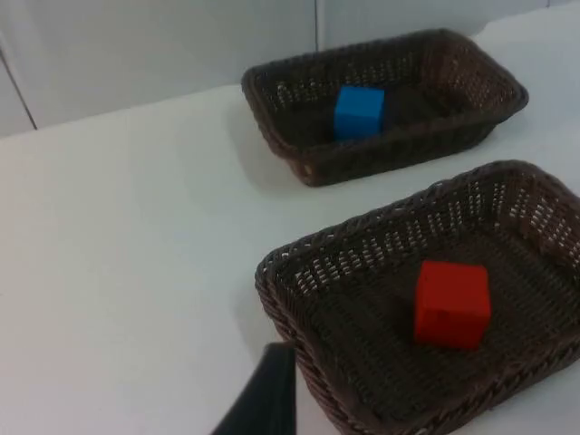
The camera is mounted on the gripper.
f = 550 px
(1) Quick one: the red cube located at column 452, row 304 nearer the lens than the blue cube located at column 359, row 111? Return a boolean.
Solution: True
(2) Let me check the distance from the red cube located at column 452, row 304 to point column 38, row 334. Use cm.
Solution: Around 36.0cm, point to point.
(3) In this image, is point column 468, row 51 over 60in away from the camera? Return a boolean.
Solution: False
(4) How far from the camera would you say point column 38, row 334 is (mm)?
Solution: Roughly 502mm from the viewpoint.
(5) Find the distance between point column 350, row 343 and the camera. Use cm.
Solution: I'd estimate 46.6cm.
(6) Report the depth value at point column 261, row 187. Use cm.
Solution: Roughly 63.0cm.
